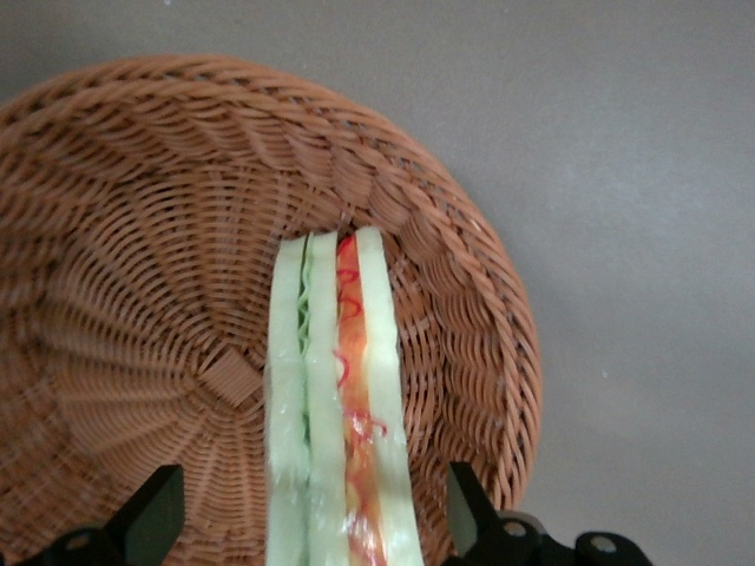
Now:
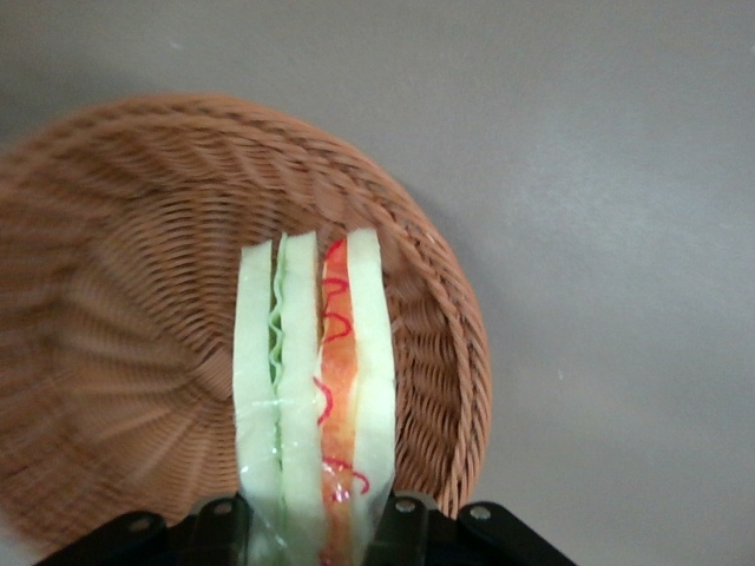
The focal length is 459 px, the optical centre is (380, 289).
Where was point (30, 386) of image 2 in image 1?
[17, 393]
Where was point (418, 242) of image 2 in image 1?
[460, 229]
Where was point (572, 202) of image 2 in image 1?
[624, 181]
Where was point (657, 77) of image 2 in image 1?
[732, 32]
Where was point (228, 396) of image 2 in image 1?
[239, 402]
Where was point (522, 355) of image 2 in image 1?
[562, 351]
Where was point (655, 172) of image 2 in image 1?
[721, 146]
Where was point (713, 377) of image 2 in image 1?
out of view
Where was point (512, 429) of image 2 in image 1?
[549, 431]
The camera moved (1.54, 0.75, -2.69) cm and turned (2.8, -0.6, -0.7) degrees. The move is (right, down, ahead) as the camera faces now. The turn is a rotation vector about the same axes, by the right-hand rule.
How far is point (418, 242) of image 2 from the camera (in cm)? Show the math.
Same point in image 1: (460, 229)
Lens distortion: small
Without the rotation = (460, 229) rotated by (-2.8, 0.6, 0.7) degrees = (465, 253)
Parallax in x = 465 - 418 = 47 px
Pixels from centre = 465 - 380 = 85 px
Depth = (focal length * move right - pixels from centre * move ahead) / parallax = (459 * 1.54 - 85 * (-2.69)) / 47 = (706.86 - (-228.65)) / 47 = 935.51 / 47 = 19.9 cm
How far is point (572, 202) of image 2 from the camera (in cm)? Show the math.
Same point in image 1: (624, 181)
Lens distortion: small
Without the rotation = (624, 181) rotated by (-2.8, 0.6, 0.7) degrees = (629, 207)
Parallax in x = 629 - 572 = 57 px
Pixels from centre = 629 - 380 = 249 px
Depth = (focal length * move right - pixels from centre * move ahead) / parallax = (459 * 1.54 - 249 * (-2.69)) / 57 = (706.86 - (-669.81)) / 57 = 1376.67 / 57 = 24.2 cm
